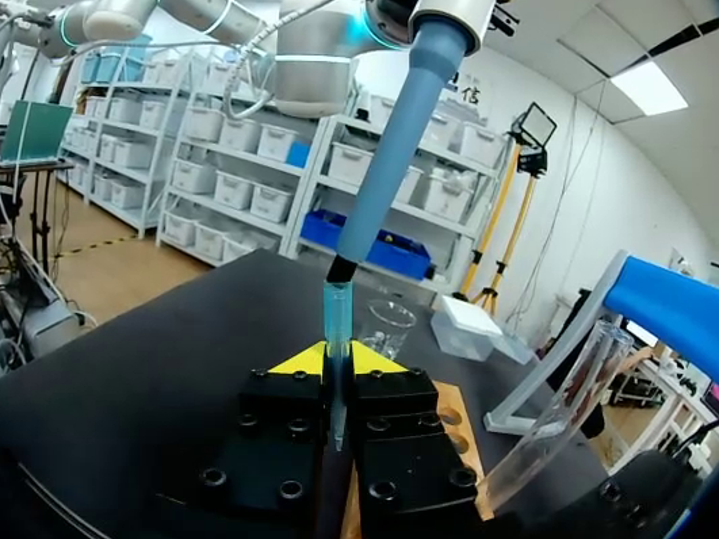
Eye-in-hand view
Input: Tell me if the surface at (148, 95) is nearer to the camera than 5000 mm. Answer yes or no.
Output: yes
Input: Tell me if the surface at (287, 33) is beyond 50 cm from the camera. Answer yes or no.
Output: no
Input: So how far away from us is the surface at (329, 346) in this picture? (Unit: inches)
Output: 4 in from the camera.
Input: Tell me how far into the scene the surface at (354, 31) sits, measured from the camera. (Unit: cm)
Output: Estimated at 25 cm.
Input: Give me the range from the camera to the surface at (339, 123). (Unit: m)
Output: It's 1.70 m away.
